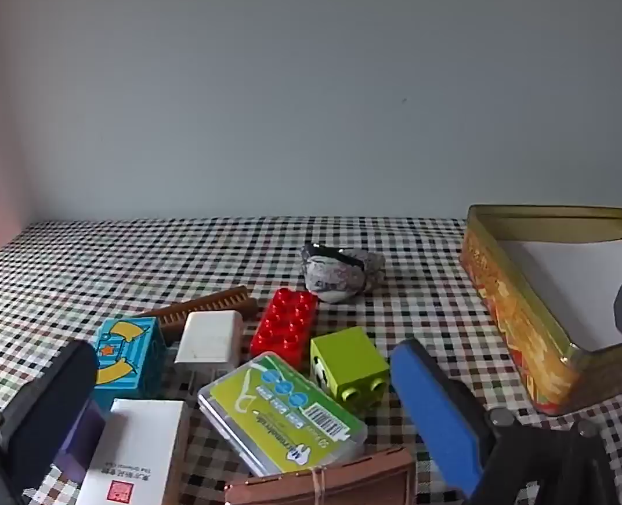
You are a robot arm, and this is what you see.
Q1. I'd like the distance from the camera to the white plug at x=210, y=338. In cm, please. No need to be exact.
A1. ~21 centimeters.

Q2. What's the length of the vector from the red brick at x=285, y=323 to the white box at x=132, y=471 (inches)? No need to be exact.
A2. ~5 inches.

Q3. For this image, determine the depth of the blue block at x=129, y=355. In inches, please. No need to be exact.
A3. ~7 inches.

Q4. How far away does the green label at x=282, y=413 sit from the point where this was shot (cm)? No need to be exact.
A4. ~16 centimeters.

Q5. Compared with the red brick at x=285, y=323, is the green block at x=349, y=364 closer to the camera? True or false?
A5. True.

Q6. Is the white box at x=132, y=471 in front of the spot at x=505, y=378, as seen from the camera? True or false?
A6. True.

